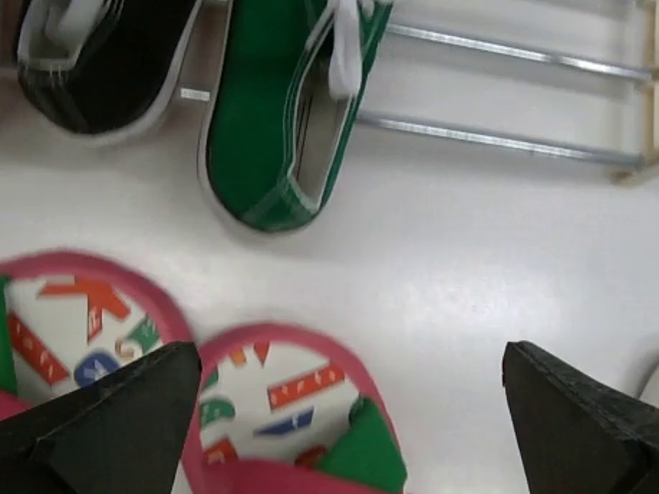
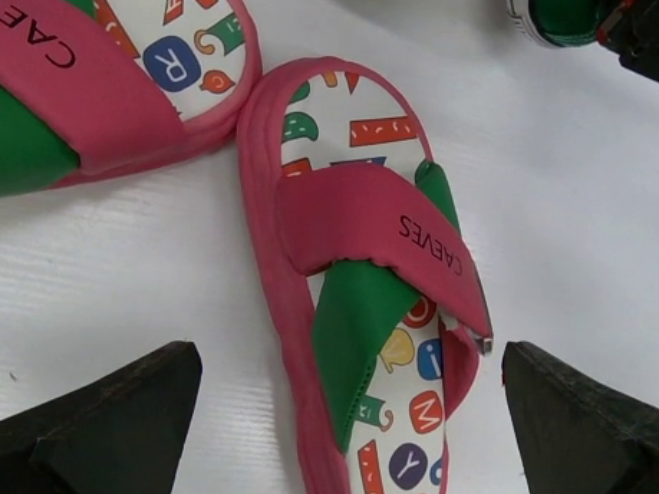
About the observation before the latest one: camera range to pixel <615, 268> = 0.36 m
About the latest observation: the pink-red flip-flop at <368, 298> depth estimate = 0.22 m
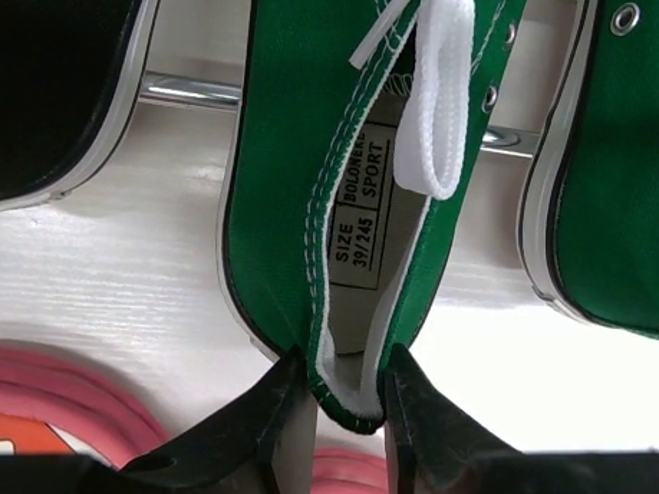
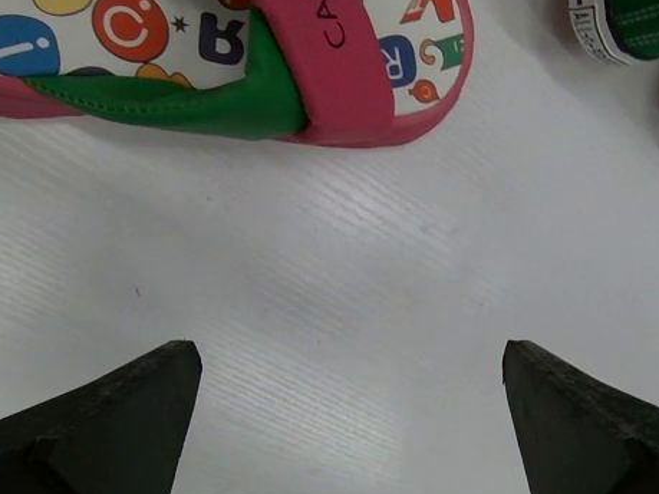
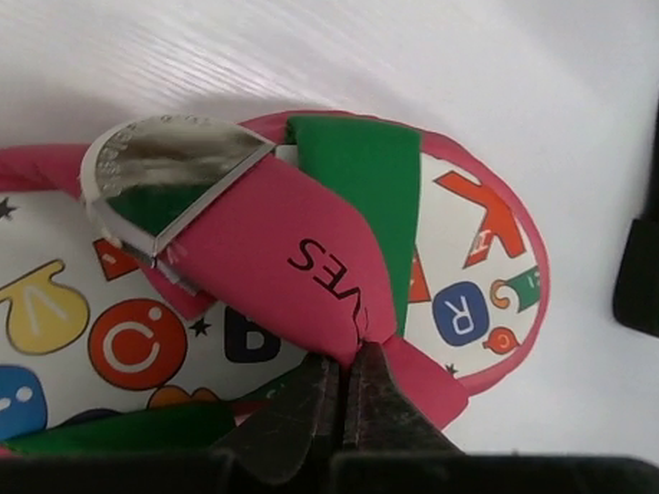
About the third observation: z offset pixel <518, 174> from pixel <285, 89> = 0.09 m
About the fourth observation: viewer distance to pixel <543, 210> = 0.33 m
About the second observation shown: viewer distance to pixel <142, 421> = 0.11 m
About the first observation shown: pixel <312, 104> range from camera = 0.25 m
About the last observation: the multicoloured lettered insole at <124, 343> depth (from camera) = 0.15 m
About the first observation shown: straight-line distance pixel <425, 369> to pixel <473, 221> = 0.10 m
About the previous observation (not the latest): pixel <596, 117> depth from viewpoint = 0.33 m
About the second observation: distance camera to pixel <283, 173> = 0.26 m
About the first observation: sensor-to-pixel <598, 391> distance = 0.10 m
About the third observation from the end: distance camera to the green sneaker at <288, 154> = 0.14 m
